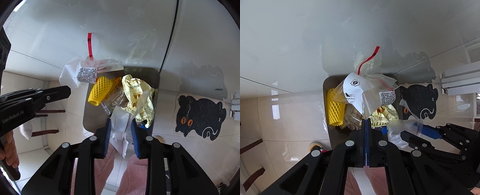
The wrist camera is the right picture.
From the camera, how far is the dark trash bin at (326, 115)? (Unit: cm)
The dark trash bin at (326, 115) has a depth from the camera of 23.7 cm.
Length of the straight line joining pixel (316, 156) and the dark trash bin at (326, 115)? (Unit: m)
The estimated distance from the dark trash bin at (326, 115) to pixel (316, 156) is 0.179 m.
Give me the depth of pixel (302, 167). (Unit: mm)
The estimated depth of pixel (302, 167) from the camera is 54 mm.
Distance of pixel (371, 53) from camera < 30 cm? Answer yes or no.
yes
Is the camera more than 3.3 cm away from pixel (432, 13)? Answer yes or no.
yes
